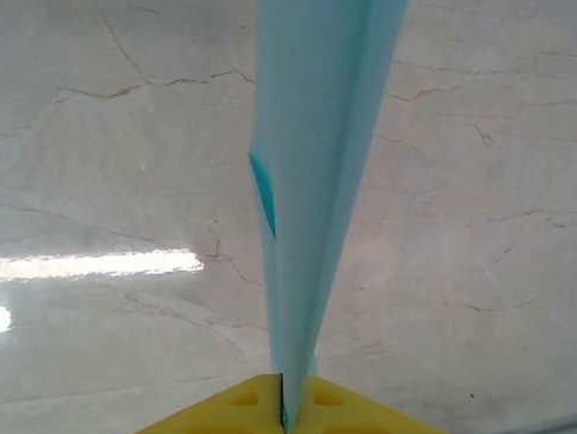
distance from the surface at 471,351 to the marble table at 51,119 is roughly twenty-nine centimetres
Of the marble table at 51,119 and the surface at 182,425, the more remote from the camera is the marble table at 51,119.
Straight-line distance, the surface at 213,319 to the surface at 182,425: seventeen centimetres.
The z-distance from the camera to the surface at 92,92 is eighteen centimetres.
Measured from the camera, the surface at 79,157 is eighteen centimetres away.
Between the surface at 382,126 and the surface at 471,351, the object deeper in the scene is the surface at 471,351.
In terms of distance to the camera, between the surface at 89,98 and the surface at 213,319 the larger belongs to the surface at 213,319.
